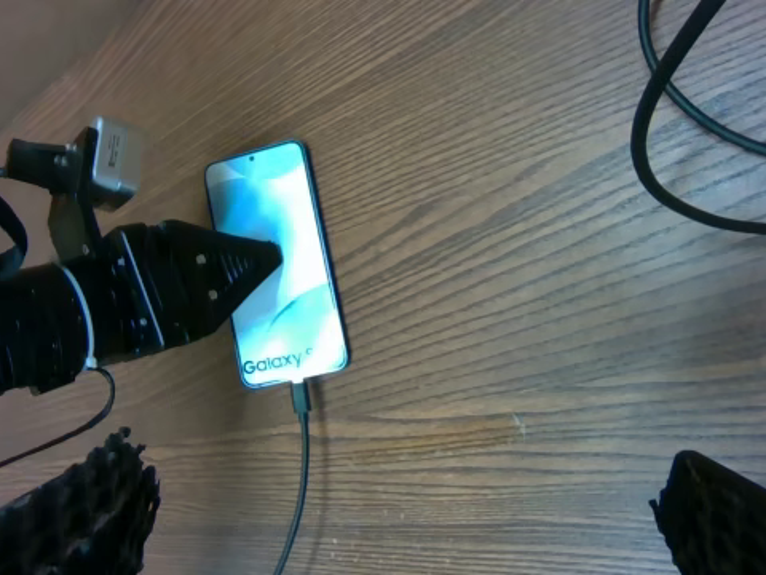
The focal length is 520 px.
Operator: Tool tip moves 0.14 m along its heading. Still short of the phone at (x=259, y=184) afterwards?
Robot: yes
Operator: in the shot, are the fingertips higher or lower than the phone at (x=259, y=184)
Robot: lower
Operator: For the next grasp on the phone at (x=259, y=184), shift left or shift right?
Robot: left
